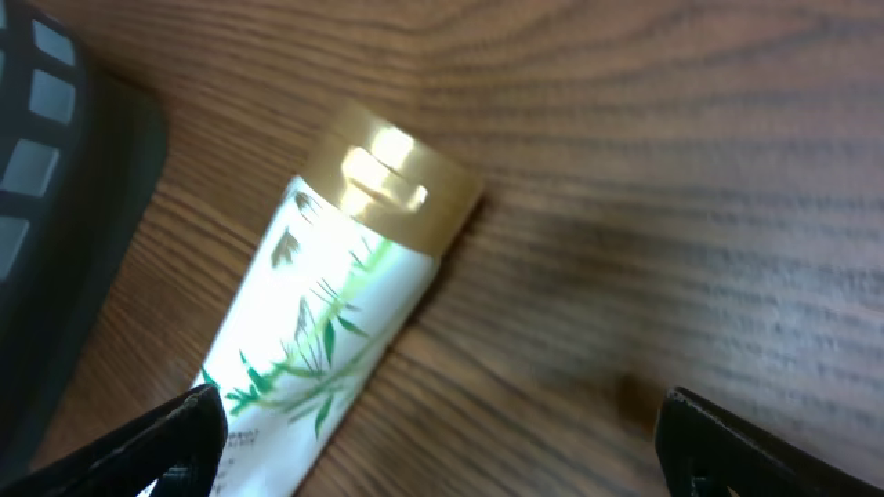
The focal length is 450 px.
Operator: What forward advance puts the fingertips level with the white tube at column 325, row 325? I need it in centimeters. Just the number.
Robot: 2.8
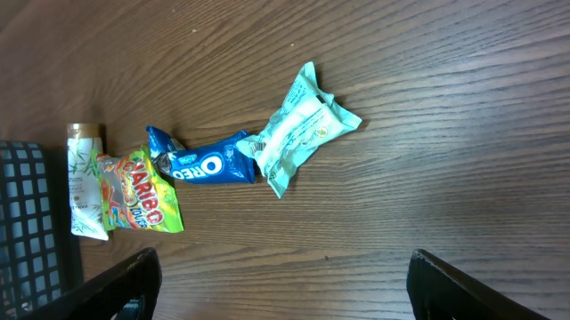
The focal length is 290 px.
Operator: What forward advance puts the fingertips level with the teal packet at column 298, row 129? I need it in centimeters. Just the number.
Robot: 18.3
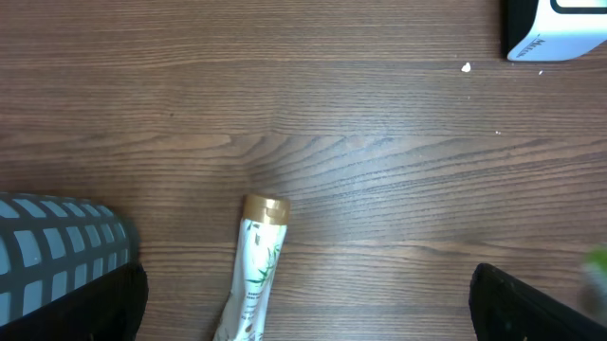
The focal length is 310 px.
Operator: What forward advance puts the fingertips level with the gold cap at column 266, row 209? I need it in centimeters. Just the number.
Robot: 18.5
